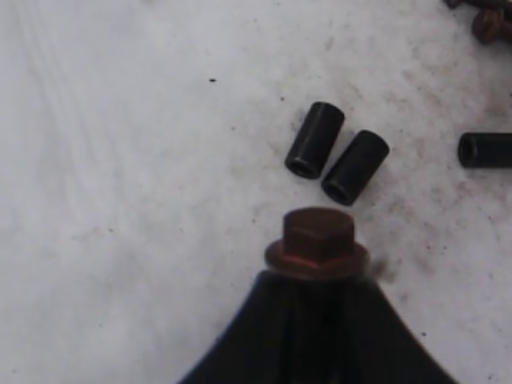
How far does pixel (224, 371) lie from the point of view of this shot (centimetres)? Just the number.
8.2
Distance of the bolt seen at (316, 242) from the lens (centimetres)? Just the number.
10.6
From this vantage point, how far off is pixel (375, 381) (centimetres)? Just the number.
7.9
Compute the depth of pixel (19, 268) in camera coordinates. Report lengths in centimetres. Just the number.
25.5
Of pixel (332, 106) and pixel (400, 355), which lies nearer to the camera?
pixel (400, 355)
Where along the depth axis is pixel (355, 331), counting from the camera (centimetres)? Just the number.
9.3
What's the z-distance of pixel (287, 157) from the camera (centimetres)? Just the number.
27.5
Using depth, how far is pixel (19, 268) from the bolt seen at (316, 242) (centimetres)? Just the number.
18.3
